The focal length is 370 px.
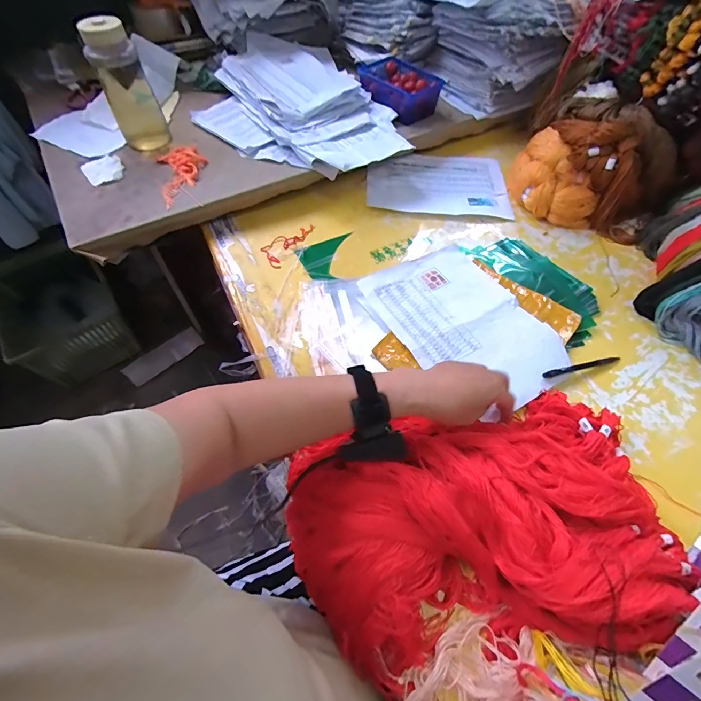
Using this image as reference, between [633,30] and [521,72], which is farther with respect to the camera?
[521,72]

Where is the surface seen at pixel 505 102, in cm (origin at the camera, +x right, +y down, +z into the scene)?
(34.6, -55.3, 81.7)

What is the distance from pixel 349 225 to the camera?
68.9cm

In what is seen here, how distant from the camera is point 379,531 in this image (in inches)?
14.37

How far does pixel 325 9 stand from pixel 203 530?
1375mm

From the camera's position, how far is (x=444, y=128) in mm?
825

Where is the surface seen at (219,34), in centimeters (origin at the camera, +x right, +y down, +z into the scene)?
(-31.6, -76.3, 88.8)

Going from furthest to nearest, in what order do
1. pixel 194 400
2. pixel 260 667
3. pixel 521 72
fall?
1. pixel 521 72
2. pixel 194 400
3. pixel 260 667

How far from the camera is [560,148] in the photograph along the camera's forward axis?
0.683 meters

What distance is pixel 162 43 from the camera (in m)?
0.914

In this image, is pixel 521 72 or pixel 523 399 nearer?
pixel 523 399

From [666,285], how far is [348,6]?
101.0cm

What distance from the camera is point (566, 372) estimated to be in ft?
1.668

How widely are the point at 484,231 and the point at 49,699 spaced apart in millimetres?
759

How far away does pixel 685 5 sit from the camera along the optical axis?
52.4 centimetres

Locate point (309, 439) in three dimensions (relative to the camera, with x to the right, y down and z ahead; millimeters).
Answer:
(-40, 88, 361)

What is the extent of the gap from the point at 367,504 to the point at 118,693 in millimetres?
255

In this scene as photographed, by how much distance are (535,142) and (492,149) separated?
0.562ft

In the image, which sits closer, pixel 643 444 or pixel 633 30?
pixel 643 444

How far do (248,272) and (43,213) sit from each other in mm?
833

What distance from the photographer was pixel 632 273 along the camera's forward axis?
64.4 centimetres

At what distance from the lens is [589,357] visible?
54.1 centimetres

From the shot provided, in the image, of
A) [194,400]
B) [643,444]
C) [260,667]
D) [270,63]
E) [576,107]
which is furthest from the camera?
[270,63]
